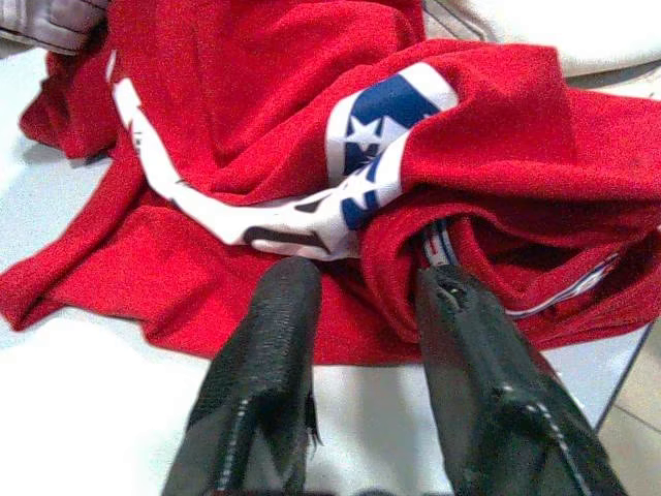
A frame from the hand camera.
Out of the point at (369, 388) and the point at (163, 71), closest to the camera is the point at (369, 388).
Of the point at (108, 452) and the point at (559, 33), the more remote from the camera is the point at (559, 33).
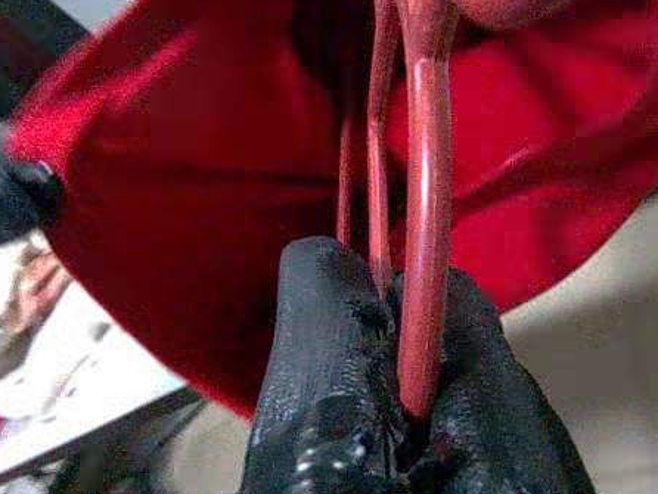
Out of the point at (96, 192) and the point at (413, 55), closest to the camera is the point at (413, 55).
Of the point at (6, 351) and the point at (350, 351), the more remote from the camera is the point at (6, 351).
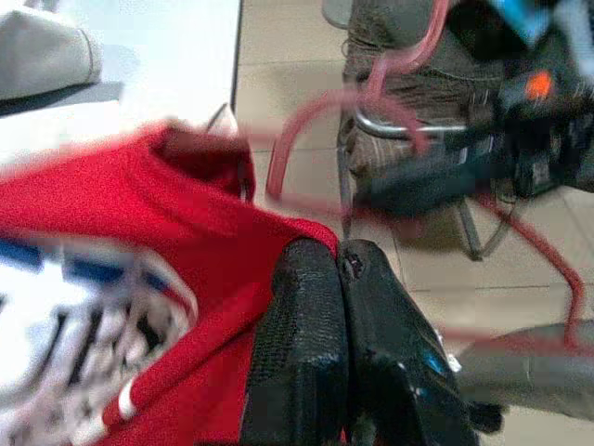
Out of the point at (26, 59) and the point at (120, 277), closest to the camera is the point at (120, 277).
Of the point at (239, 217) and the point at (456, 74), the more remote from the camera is the point at (456, 74).
